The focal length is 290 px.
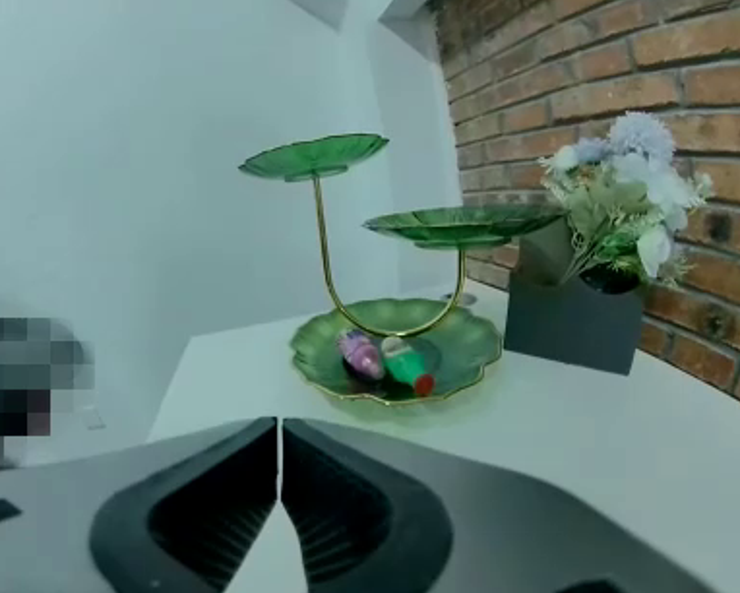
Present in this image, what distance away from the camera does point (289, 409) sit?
1.021 ft

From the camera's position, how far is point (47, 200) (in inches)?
18.86

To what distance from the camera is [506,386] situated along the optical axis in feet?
1.069

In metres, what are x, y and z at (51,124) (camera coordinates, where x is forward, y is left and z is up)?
(0.422, 0.859, 0.483)

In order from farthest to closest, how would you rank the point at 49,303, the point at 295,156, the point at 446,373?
the point at 49,303, the point at 446,373, the point at 295,156

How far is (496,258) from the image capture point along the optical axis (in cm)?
71.8

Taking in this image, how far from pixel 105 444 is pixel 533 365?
4.249 ft

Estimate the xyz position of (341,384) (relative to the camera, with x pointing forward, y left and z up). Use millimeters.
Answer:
(318, 28, -96)

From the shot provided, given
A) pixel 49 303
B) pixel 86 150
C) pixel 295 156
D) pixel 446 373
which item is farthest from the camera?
pixel 49 303

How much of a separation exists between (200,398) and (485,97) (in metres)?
0.800

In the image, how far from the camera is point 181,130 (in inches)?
23.24

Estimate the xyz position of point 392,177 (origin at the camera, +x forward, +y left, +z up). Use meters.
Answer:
(0.716, -0.065, 0.296)

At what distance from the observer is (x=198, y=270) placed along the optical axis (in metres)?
0.712

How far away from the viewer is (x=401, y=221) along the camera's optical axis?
1.115ft

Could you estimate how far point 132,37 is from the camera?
1.475 ft

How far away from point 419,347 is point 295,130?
0.658 meters

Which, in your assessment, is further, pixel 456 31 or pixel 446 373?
pixel 456 31

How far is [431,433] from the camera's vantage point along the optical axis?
274 millimetres

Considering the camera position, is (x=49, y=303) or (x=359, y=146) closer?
(x=359, y=146)

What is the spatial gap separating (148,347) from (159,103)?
722 mm

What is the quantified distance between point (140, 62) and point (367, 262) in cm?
88.5

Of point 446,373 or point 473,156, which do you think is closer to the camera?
point 446,373

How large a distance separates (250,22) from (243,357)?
881mm
